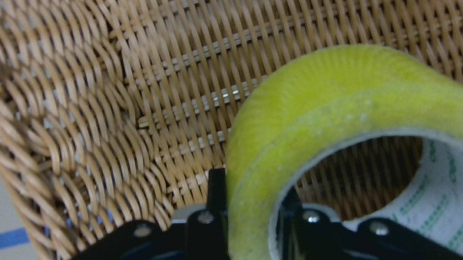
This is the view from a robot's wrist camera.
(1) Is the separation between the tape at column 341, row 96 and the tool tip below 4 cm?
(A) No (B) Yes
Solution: A
